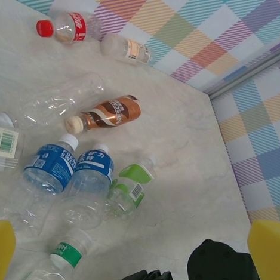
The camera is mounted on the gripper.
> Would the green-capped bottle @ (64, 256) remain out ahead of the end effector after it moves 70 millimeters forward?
yes
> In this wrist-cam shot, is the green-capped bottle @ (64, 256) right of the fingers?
no
